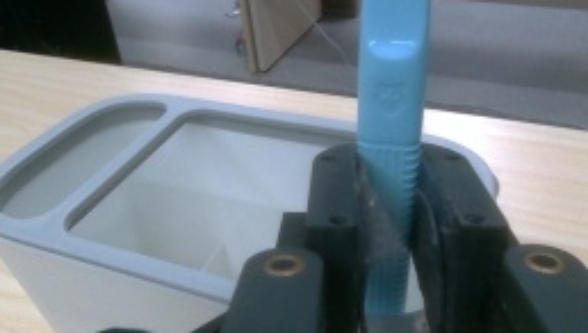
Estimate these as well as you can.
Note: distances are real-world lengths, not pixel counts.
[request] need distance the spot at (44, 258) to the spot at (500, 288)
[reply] Approx. 11.9 cm.
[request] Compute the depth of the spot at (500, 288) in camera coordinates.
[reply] Approx. 6.9 cm.
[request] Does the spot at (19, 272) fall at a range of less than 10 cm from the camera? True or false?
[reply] False.
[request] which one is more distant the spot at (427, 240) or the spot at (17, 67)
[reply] The spot at (17, 67).
